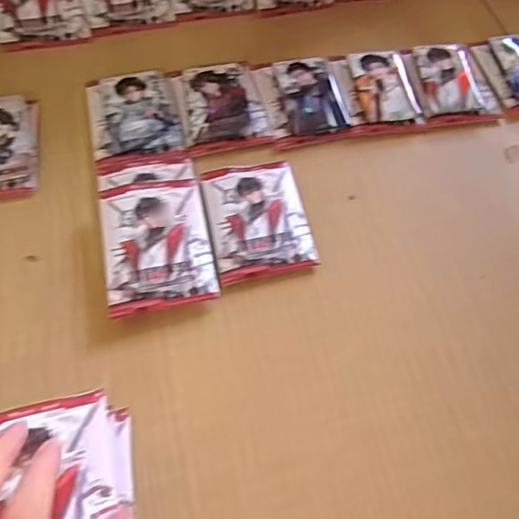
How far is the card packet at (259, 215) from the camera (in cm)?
43.3
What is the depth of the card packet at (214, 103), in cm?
48.9
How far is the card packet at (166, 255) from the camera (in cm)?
40.3
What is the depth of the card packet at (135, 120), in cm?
47.2
